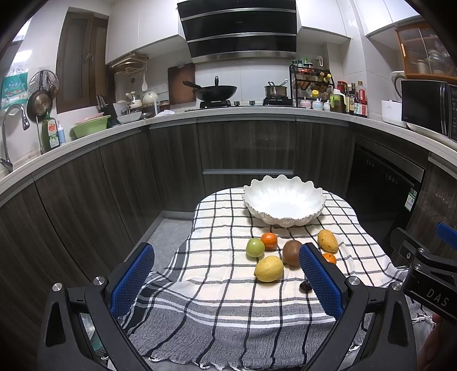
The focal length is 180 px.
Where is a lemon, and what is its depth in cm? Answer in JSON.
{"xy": [268, 269], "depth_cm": 32.4}
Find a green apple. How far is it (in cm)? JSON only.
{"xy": [254, 247], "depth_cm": 39.8}
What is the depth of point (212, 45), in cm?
103.5
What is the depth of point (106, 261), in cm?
72.8
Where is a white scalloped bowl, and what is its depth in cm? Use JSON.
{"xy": [283, 201], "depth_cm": 63.3}
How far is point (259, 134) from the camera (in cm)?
97.7
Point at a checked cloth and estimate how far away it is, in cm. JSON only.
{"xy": [205, 312], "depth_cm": 28.1}
